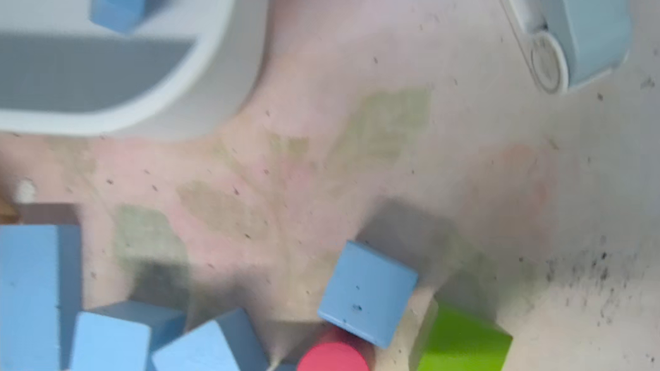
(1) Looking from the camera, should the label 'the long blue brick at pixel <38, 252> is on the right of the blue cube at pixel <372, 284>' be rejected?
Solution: yes
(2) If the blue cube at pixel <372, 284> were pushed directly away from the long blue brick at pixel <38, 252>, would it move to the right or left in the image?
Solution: right
